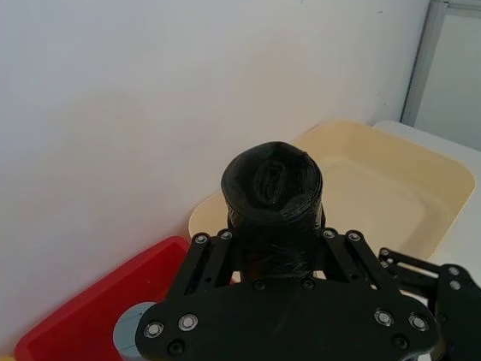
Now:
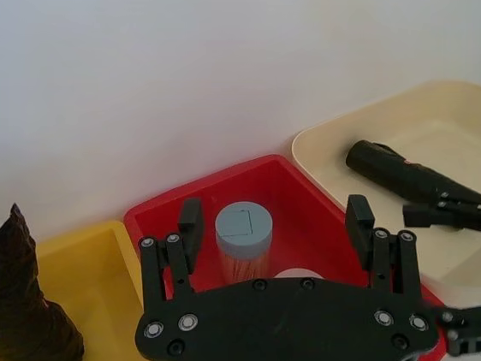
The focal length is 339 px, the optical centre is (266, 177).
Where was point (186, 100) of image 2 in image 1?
[61, 218]
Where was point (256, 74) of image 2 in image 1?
[133, 173]
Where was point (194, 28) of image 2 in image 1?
[51, 155]
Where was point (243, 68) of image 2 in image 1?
[117, 171]
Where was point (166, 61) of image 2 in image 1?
[27, 191]
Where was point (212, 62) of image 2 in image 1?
[81, 177]
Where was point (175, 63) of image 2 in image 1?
[38, 190]
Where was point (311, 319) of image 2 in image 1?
on the gripper
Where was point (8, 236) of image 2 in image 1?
out of view
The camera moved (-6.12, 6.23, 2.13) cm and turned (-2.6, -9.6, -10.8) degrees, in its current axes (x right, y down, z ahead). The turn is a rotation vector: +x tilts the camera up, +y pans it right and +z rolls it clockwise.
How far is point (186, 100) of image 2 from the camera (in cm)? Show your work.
Same point in image 1: (61, 218)
Lens distortion: small
Corrected for the turn = (61, 218) rotated by (2.6, 9.6, 10.8) degrees = (130, 169)
Parallax in y = 169 − 100 = 69 px
Pixels from centre = 169 − 177 = -8 px
Depth = (focal length × move down − pixels from centre × move ahead) ÷ parallax = (339 × 6.23 − (-8) × 2.13) ÷ 69 = (2111.97 − (-17.04)) ÷ 69 = 2129.01 ÷ 69 = 30.9 cm
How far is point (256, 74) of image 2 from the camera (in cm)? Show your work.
Same point in image 1: (133, 173)
Lens distortion: small
Corrected for the turn = (133, 173) rotated by (2.6, 9.6, 10.8) degrees = (199, 140)
Parallax in y = 140 − 74 = 66 px
Pixels from centre = 140 − 177 = -37 px
Depth = (focal length × move down − pixels from centre × move ahead) ÷ parallax = (339 × 6.23 − (-37) × 2.13) ÷ 66 = (2111.97 − (-78.81)) ÷ 66 = 2190.78 ÷ 66 = 33.2 cm
